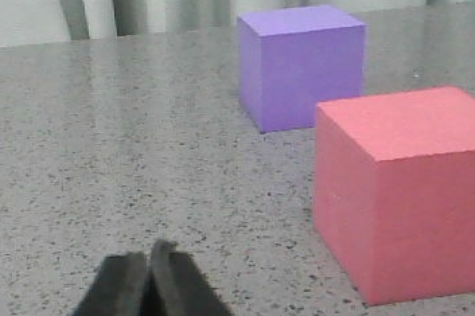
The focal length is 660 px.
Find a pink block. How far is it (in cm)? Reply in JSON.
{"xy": [429, 176], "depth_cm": 22.3}
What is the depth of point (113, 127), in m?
0.42
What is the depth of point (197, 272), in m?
0.11
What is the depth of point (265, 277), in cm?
26.2
